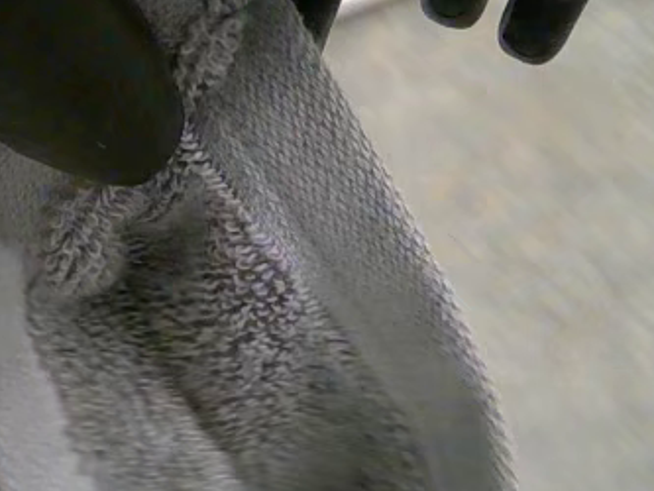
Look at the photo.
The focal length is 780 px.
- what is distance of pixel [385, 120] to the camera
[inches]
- Somewhere near 31 in.
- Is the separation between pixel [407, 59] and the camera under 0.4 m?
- nope
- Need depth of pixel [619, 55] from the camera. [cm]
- Depth: 74 cm.
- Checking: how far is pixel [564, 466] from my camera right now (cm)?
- Close to 59 cm.
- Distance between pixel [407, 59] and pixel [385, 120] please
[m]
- Just about 0.08 m.
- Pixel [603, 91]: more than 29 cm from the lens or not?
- yep
